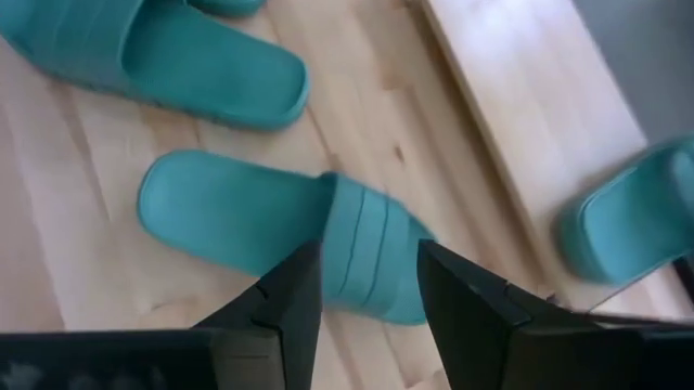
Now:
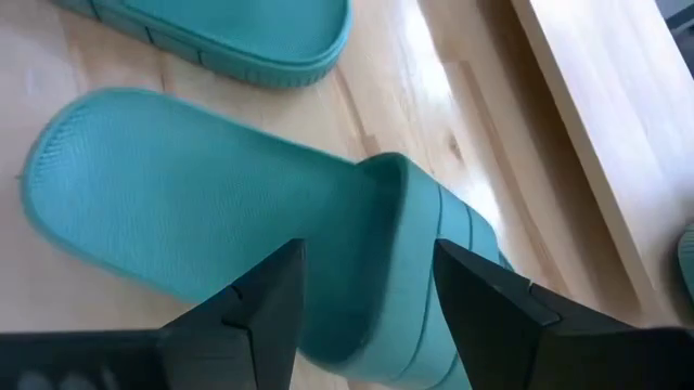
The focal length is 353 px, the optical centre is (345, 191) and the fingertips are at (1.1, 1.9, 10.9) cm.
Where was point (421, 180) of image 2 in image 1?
[348, 186]
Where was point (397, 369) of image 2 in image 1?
[336, 288]
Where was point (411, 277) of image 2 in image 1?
[338, 243]
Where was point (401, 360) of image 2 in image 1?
[337, 282]
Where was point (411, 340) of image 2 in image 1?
[341, 273]
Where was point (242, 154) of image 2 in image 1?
[247, 181]
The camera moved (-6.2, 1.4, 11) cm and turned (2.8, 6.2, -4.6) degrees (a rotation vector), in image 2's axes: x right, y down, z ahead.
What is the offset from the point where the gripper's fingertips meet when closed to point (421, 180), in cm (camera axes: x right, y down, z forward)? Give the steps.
Match in image 1: (348, 186)
Lens distortion: small
With the camera's turn undone = (348, 186) rotated by (-2.8, -6.2, 4.6) degrees = (309, 202)
Disparity in x = 309 − 421 = -112 px
Pixels from centre = 309 − 345 = -36 px
Depth = (focal length × move right − pixels from centre × move ahead) / disparity = (353 × (-6.2) − (-36) × 11) / (-112) = (-2188.6 − (-396)) / (-112) = -1792.6 / (-112) = 16.0 cm
Right of the camera = (x − centre x) × depth / focal length = (421 − 345) × 16.0 / 353 = 3.4 cm
Down from the camera = (y − centre y) × depth / focal length = (180 − 191) × 16.0 / 353 = -0.5 cm
Offset = (right, down, depth) − fingertips = (3.4, -0.5, 16.0) − (1.1, 1.9, 10.9) = (2.3, -2.4, 5.1) cm
Is that point where the fingertips would close? no
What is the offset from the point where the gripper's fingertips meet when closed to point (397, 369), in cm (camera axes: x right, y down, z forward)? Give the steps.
Match in image 1: (336, 288)
Lens distortion: small
With the camera's turn undone = (336, 288) rotated by (-2.8, -6.2, 4.6) degrees = (288, 305)
Disparity in x = 288 − 397 = -109 px
Pixels from centre = 288 − 345 = -57 px
Depth = (focal length × move right − pixels from centre × move ahead) / disparity = (353 × (-6.2) − (-57) × 11) / (-109) = (-2188.6 − (-627)) / (-109) = -1561.6 / (-109) = 14.3 cm
Right of the camera = (x − centre x) × depth / focal length = (397 − 345) × 14.3 / 353 = 2.1 cm
Down from the camera = (y − centre y) × depth / focal length = (369 − 191) × 14.3 / 353 = 7.2 cm
Offset = (right, down, depth) − fingertips = (2.1, 7.2, 14.3) − (1.1, 1.9, 10.9) = (1.0, 5.3, 3.4) cm
Is that point where the fingertips would close? no
